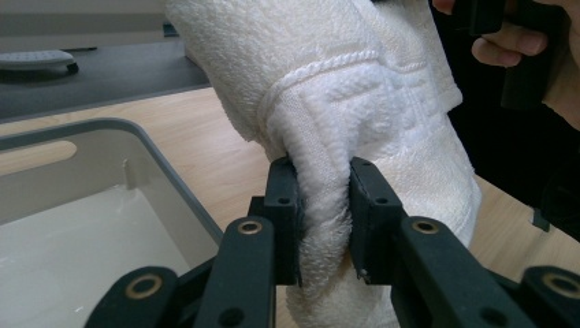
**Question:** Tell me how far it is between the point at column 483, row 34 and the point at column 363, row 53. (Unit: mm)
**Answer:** around 153 millimeters

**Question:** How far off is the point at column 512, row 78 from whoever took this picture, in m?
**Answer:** around 0.212 meters

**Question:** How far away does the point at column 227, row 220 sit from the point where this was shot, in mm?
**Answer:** around 333 millimeters

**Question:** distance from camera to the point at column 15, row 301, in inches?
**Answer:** around 9.2 inches

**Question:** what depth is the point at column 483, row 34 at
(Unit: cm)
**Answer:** around 20.5 centimeters

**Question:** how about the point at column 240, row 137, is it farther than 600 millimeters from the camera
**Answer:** no

